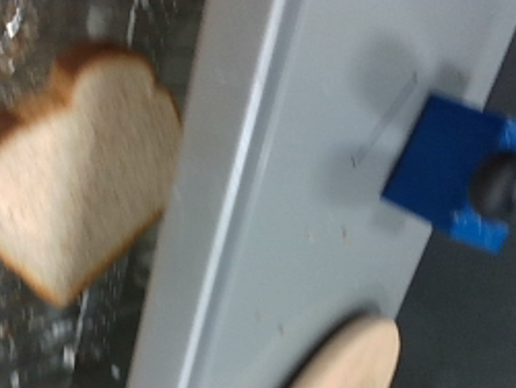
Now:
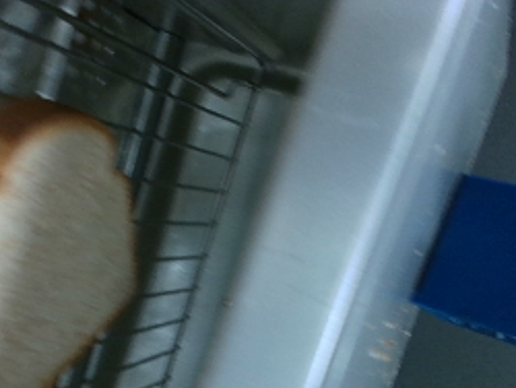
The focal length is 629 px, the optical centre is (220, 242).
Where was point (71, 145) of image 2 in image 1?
[118, 76]
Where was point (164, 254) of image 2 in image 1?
hidden
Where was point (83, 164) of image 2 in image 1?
[131, 88]
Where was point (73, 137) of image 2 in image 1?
[119, 70]
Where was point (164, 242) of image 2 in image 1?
hidden
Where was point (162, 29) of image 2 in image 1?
out of view
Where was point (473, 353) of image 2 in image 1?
out of view
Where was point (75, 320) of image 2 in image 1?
[144, 197]
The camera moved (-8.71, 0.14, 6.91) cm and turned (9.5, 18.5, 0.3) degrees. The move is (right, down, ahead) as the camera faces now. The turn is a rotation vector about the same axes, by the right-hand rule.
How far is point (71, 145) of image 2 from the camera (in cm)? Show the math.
Same point in image 1: (118, 76)
Lens distortion: small
Without the rotation = (118, 76) rotated by (-9.5, -18.5, -0.3) degrees = (-104, 174)
Disparity in x = -104 − 71 = -175 px
Pixels from centre = -104 − 220 = -324 px
Depth = (focal length × move right − pixels from centre × move ahead) ÷ disparity = (629 × (-8.71) − (-324) × 6.91) ÷ (-175) = (-5478.59 − (-2238.84)) ÷ (-175) = -3239.75 ÷ (-175) = 18.5 cm
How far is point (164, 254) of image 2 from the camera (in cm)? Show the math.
Same point in image 1: hidden, so can't triangulate
Estimated depth ≈ 37.1 cm
